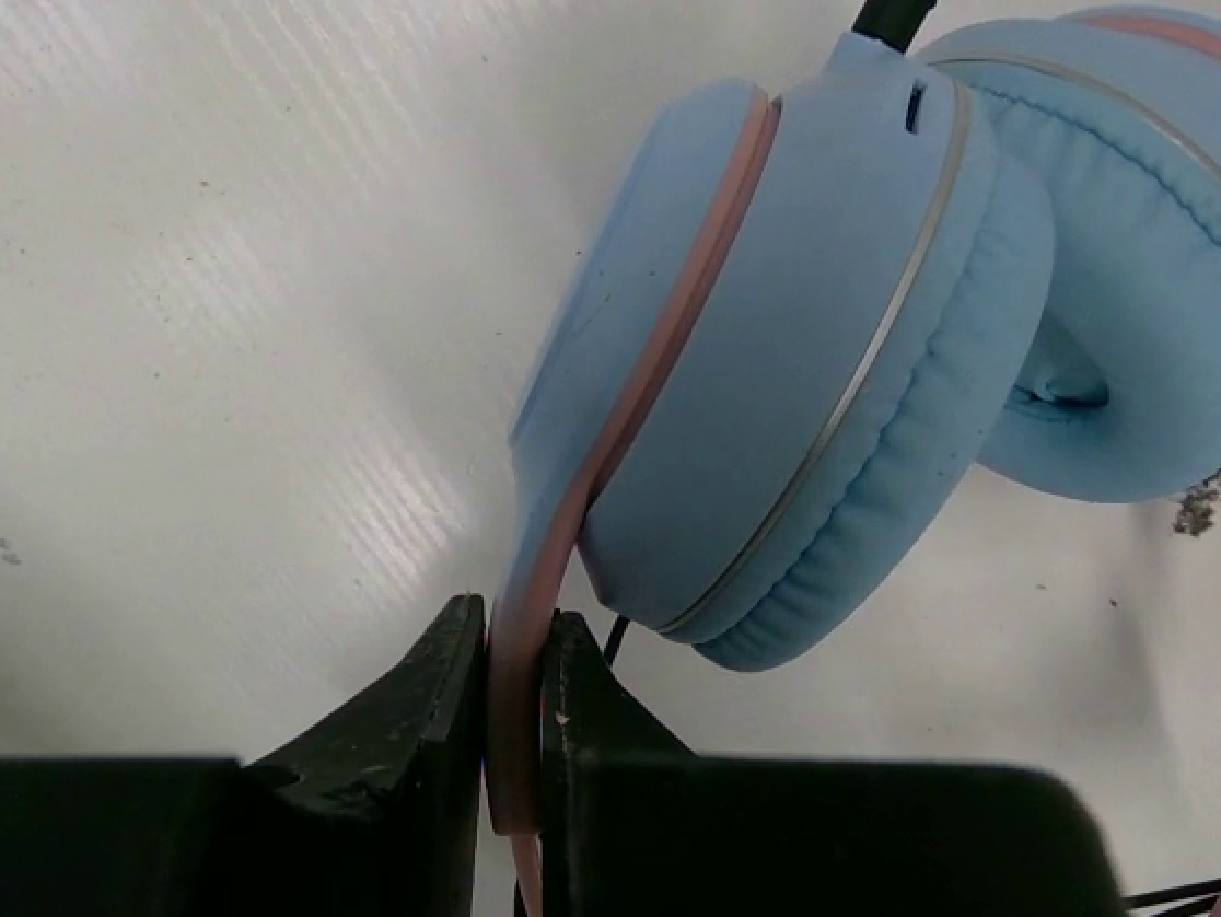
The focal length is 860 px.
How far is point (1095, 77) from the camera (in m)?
0.112
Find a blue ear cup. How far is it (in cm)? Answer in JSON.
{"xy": [850, 362], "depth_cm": 9.3}
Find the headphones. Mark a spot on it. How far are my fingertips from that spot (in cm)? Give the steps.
Where the fingertips would meet: pixel (516, 625), depth ≈ 14.9 cm
Headphones: pixel (880, 279), depth ≈ 9.2 cm
Ahead = object depth − fingertip depth = 9.2 − 14.9 = -5.7 cm
Right of the fingertips ≈ 4.1 cm
Down from the fingertips ≈ -4.3 cm
Distance = √(ahead² + right² + down²) = √((-5.7)² + 4.1² + (-4.3)²) = 8.2 cm
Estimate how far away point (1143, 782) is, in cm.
28.5
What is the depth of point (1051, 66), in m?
0.115
